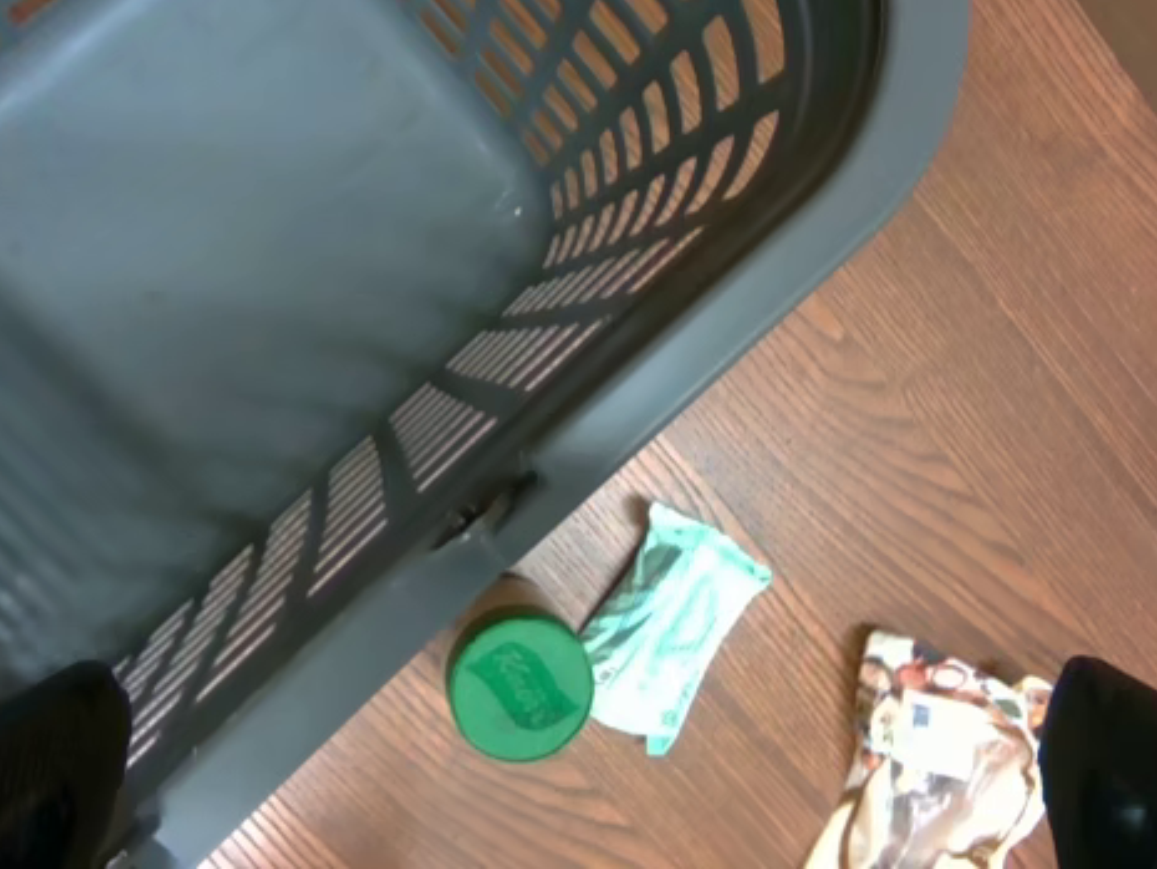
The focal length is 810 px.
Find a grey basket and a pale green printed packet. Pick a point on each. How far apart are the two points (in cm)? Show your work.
Grey basket: at (269, 260), depth ≈ 40.8 cm
Pale green printed packet: at (668, 616), depth ≈ 43.1 cm
Offset in the image plane ≈ 27.6 cm
Depth offset = 43.1 - 40.8 = 2.3 cm
Straight-line distance = √(offset in the image plane² + depth offset²) = √(27.6² + 2.3²) = 27.7 cm
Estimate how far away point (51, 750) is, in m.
0.076
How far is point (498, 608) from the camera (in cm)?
37.7
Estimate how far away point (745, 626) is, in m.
0.469
